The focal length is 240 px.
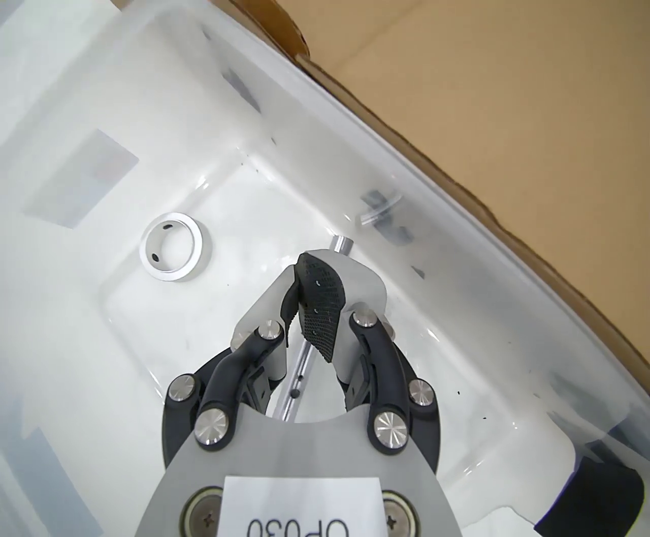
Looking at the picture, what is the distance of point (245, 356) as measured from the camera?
0.077 metres

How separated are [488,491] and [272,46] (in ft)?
0.836

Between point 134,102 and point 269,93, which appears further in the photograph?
point 134,102

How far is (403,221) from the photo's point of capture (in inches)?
3.65

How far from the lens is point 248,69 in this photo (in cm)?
9.4

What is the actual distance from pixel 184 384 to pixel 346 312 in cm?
5.5

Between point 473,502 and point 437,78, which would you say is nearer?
point 437,78

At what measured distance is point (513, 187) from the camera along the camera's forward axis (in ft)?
0.348

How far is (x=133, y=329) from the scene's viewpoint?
7.29 inches

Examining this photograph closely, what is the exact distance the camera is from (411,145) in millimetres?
117

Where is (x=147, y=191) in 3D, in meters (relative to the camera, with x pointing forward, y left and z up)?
(0.182, 0.123, 0.059)

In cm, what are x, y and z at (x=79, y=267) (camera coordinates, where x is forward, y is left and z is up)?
(19.3, 18.5, 0.3)

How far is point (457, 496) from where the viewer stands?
14.5 centimetres

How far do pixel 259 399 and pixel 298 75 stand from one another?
11.0 centimetres

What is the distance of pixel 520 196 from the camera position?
105 millimetres

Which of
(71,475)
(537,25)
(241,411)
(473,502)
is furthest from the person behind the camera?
(71,475)

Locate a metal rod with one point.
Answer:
[342,245]

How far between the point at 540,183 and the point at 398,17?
0.392 ft

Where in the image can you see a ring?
(175, 252)
